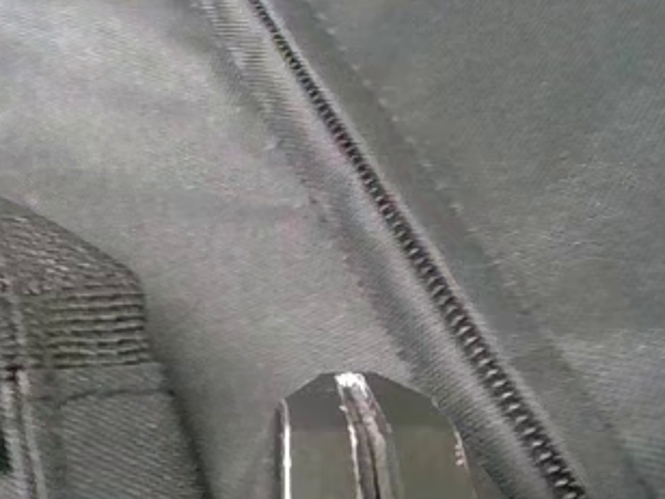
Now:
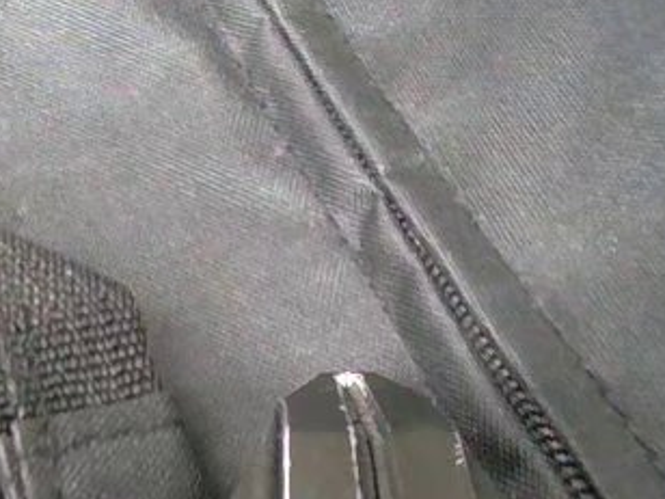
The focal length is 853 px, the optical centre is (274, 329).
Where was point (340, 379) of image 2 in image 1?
on the gripper
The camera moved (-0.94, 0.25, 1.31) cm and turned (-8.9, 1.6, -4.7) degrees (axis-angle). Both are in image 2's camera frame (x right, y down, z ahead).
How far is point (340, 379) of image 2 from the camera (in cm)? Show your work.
In image 1: it moves with the camera, so can't triangulate
Estimated depth ≈ 8.3 cm
